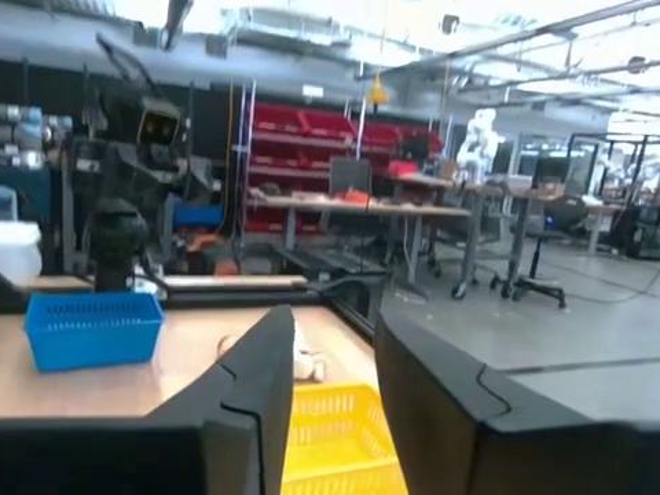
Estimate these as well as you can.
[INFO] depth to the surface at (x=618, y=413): 2.23 m
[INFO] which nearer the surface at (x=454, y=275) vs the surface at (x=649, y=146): the surface at (x=454, y=275)
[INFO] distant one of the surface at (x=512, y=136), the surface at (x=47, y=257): the surface at (x=512, y=136)
